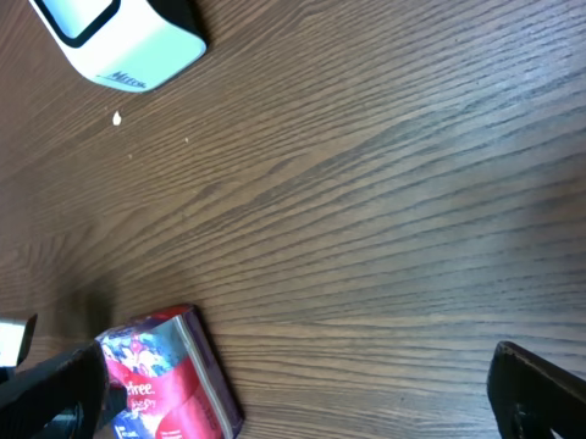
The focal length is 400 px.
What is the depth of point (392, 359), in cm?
26.6
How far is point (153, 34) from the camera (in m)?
0.257
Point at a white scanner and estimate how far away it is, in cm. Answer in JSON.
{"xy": [130, 40], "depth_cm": 25.9}
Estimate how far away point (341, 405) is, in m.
0.295
